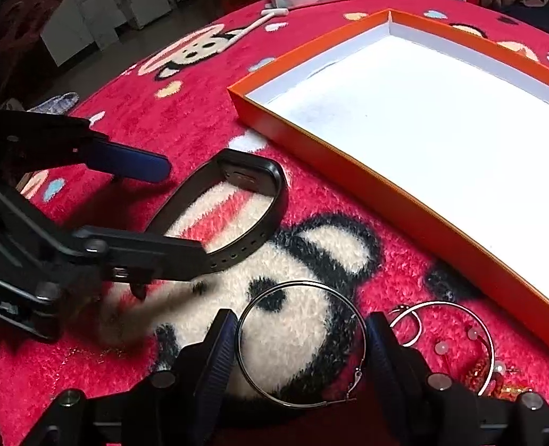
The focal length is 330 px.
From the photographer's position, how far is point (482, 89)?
0.669 feet

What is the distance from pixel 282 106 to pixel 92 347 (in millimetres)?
209

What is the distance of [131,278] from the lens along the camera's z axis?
11.3cm

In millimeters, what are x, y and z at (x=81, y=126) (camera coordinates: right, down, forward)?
(-121, -60, 172)

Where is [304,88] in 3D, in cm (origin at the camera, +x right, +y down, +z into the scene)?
(2.3, -10.9, 24.8)

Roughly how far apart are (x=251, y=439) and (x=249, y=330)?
50 millimetres

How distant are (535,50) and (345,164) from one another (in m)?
0.310

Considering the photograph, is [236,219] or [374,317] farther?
[236,219]

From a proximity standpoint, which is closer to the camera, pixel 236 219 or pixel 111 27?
pixel 236 219

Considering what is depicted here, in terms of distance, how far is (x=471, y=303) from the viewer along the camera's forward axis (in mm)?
125

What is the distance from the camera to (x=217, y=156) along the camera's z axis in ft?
0.633

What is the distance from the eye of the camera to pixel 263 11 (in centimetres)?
40.6

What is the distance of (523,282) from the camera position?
96 millimetres

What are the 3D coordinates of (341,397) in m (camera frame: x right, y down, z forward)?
(0.026, 0.070, 0.116)

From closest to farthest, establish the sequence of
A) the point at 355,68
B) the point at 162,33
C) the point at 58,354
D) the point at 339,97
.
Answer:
the point at 58,354, the point at 339,97, the point at 355,68, the point at 162,33

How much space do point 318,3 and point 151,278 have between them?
1.496 ft

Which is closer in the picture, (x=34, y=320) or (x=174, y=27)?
(x=34, y=320)

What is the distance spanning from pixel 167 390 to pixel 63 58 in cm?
466.3

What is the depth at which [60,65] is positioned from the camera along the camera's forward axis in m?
3.320

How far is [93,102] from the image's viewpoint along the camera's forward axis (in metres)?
0.373

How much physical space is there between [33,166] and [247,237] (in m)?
0.124

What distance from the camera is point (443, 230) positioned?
124 millimetres

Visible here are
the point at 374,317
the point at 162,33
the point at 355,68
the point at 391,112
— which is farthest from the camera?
the point at 162,33
